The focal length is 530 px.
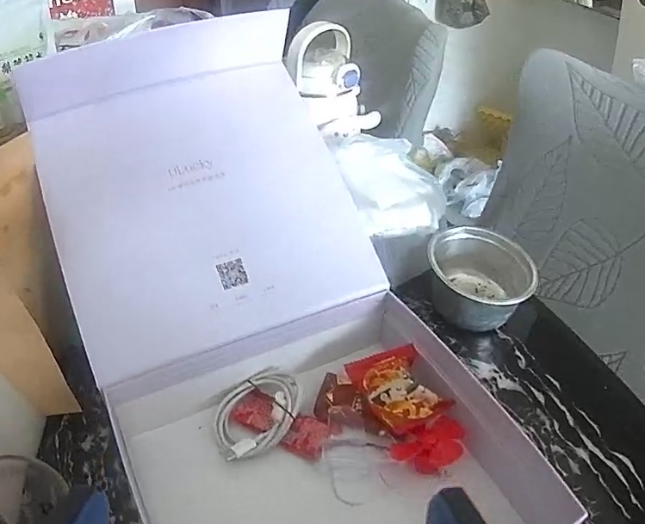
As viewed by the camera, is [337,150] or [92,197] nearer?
[92,197]

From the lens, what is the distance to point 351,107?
59.1 centimetres

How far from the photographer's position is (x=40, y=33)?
0.588 metres

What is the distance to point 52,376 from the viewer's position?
1.097ft

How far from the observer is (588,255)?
53.0cm

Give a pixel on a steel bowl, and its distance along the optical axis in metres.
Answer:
(482, 275), 0.481 metres

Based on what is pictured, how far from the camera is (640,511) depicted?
0.299 metres

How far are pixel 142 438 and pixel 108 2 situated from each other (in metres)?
0.866

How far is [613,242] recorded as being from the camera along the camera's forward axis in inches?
20.08

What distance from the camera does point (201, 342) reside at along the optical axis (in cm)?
34.0

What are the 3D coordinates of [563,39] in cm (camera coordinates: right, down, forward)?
(104.8, -99.9, 199.2)

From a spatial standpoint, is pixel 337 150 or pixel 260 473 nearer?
pixel 260 473

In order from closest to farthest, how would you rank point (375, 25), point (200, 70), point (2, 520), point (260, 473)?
point (2, 520), point (260, 473), point (200, 70), point (375, 25)

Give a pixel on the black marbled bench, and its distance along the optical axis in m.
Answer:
[590,413], 0.372 m

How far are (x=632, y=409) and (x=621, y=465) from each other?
2.44 inches

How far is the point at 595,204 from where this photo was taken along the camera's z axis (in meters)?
0.526

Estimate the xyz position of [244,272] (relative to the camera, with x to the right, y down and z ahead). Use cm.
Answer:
(-5.4, 0.7, 36.3)

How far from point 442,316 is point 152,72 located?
1.036 feet

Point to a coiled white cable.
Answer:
(254, 417)

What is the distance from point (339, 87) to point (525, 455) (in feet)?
1.414
